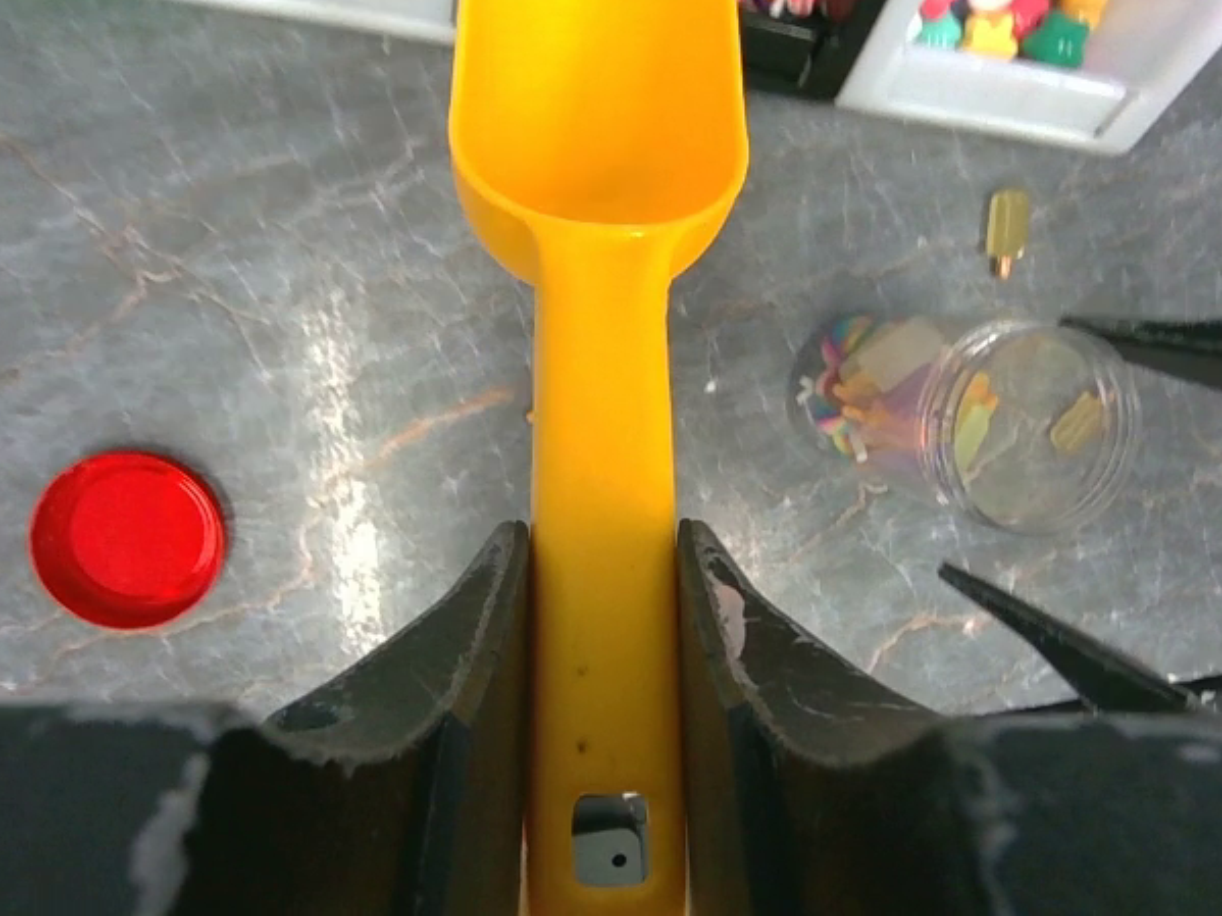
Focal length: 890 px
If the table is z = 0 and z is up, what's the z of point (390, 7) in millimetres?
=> 34
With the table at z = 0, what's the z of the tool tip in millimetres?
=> 197
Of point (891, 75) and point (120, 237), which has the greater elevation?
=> point (891, 75)
